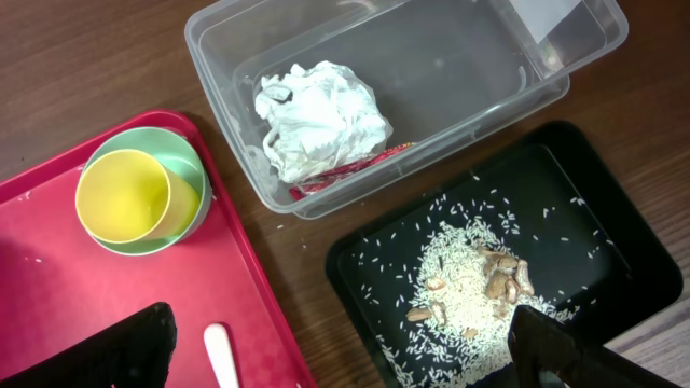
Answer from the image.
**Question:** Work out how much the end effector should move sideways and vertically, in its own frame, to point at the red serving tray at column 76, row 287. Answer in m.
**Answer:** left: 0.27; down: 0.16

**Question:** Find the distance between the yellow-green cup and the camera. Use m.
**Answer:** 0.33

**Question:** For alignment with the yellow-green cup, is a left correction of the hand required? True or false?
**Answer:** True

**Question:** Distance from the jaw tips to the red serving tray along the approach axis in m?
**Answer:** 0.20

